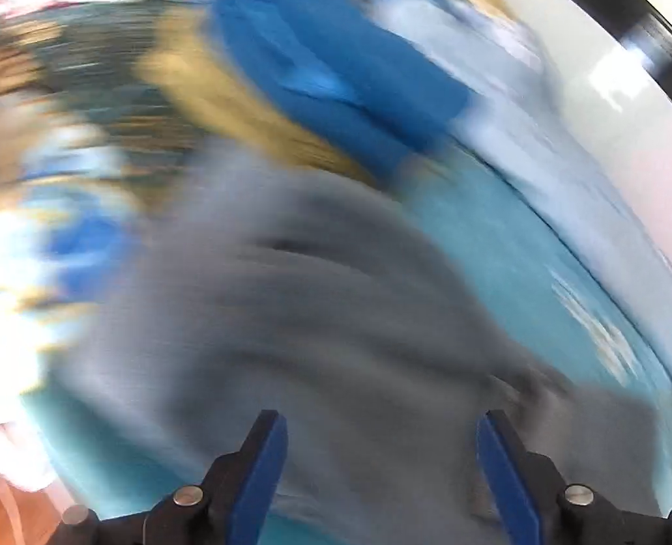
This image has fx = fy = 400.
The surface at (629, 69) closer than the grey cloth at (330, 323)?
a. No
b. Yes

a

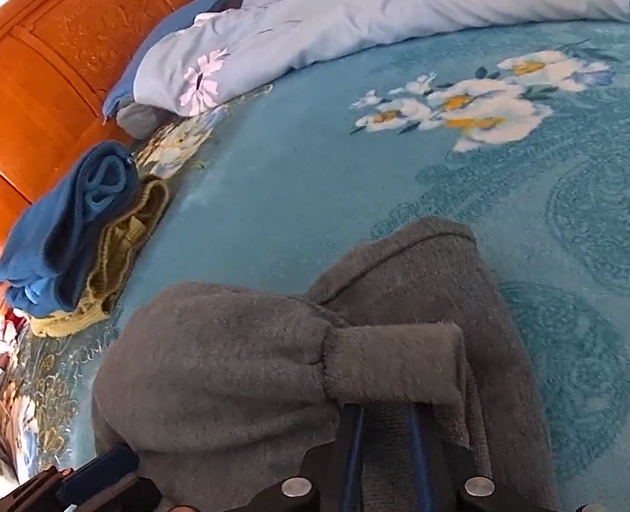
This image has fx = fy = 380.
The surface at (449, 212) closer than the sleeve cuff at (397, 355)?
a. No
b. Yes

a

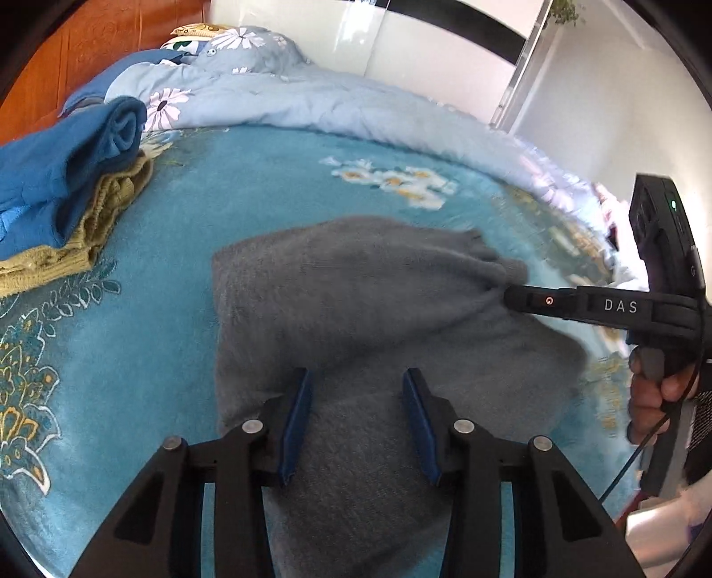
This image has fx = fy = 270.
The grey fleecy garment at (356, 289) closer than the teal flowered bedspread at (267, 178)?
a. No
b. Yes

b

